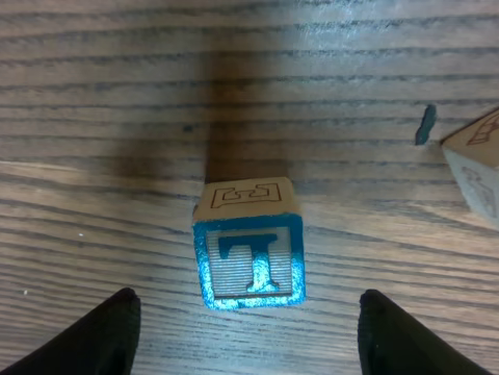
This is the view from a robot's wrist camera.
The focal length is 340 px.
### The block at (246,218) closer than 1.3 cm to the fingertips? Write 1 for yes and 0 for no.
0

